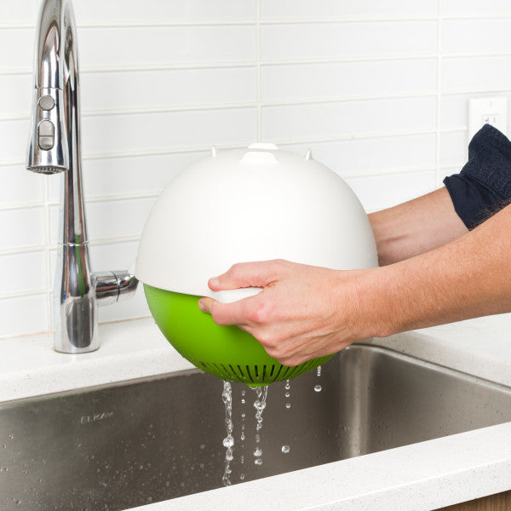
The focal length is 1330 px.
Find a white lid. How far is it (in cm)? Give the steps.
Location: (252, 219)
Edges: (143, 232), (361, 205)
Apparent size = sqrt((361 - 143)^2 + (232 - 205)^2) = 220 px
Actual size ≈ 23.9 cm
Depth = focal length * actual size / apparent size = 1330 * 23.9 / 220 = 144.5 cm
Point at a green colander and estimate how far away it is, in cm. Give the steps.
Location: (217, 342)
Edges: (146, 296), (290, 378)
Apparent size = sqrt((290 - 146)^2 + (378 - 296)^2) = 166 px
Actual size ≈ 18.6 cm
Depth = focal length * actual size / apparent size = 1330 * 18.6 / 166 = 149.0 cm
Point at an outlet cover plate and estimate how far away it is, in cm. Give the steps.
Location: (487, 114)
Edges: (468, 120), (507, 107)
Apparent size = sqrt((507 - 468)^2 + (120 - 107)^2) = 41 px
Actual size ≈ 6.7 cm
Depth = focal length * actual size / apparent size = 1330 * 6.7 / 41 = 217.3 cm
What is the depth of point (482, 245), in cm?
147.1
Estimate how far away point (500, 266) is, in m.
1.461
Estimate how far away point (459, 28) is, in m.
2.177
